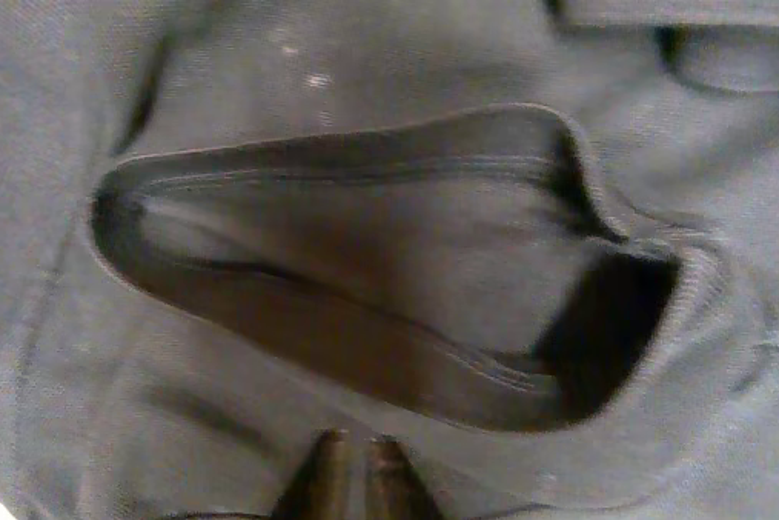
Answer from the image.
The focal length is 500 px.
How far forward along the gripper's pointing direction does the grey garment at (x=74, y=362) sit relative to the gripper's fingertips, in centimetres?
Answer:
Around 4.9 cm
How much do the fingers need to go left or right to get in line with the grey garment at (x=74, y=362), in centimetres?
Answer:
Left by 8.4 cm
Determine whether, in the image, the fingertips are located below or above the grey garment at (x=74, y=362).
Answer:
Below
